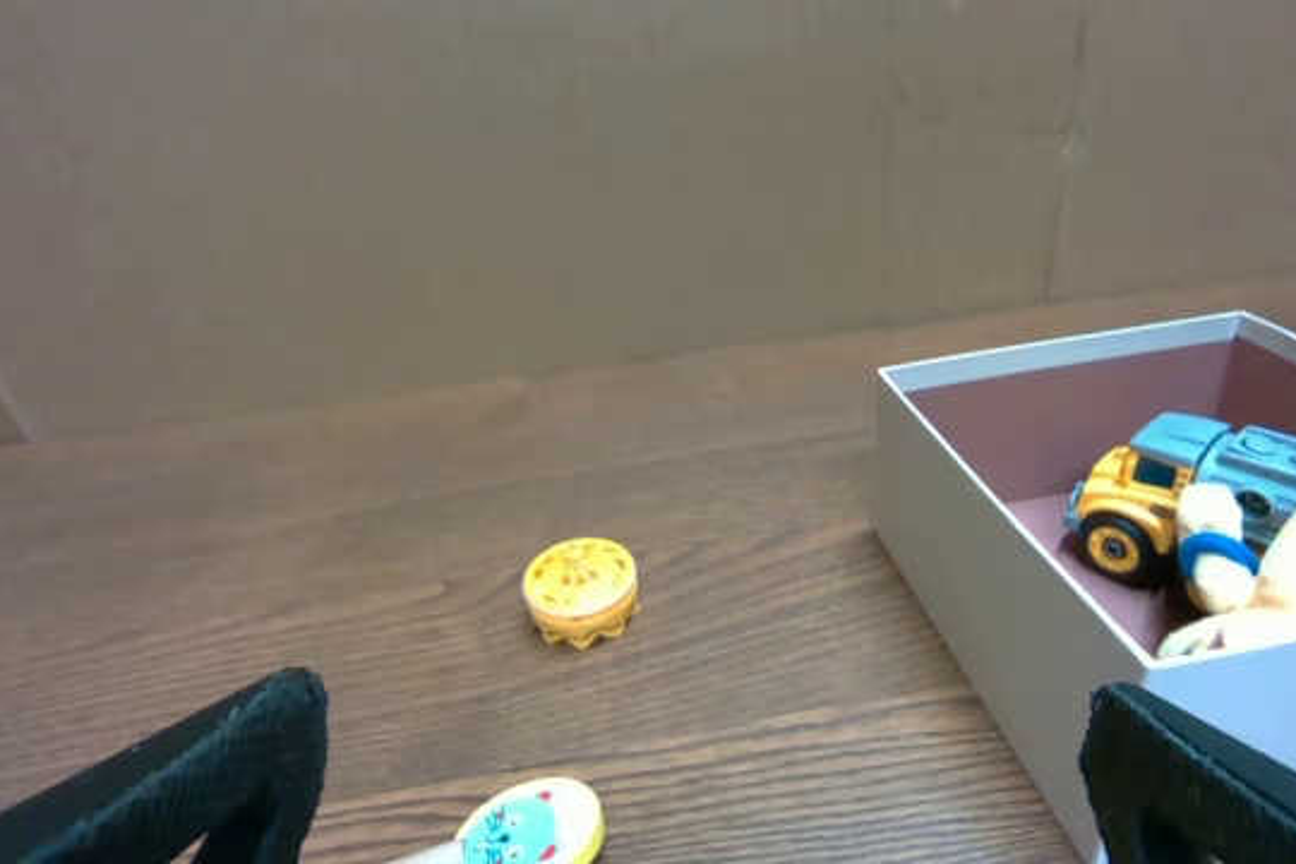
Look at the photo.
Query: Could you estimate how far the yellow round toy at <582, 577> is from the camera? Roughly is fine.
Result: 14 inches.
Query: Please check if the yellow round toy at <582, 577>'s width goes beyond 2.5 inches. Return a boolean.
Result: False
